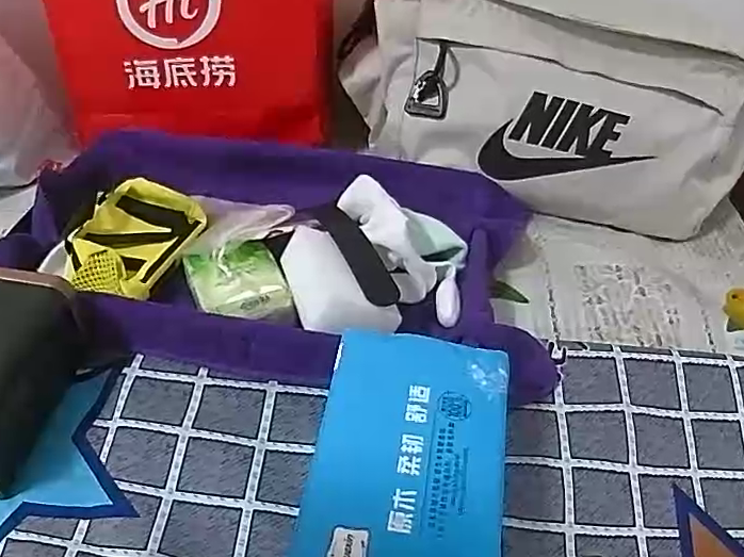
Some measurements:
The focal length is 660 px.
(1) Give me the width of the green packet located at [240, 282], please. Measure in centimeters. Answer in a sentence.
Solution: Measured across, the green packet located at [240, 282] comes to 5.8 centimeters.
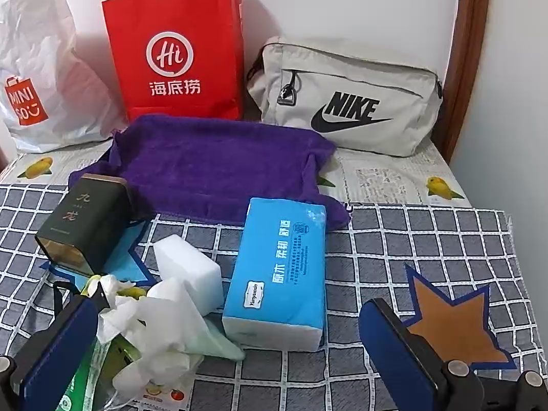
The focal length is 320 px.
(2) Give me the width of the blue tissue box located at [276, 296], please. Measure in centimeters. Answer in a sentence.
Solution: Measured across, the blue tissue box located at [276, 296] comes to 8.5 centimeters.
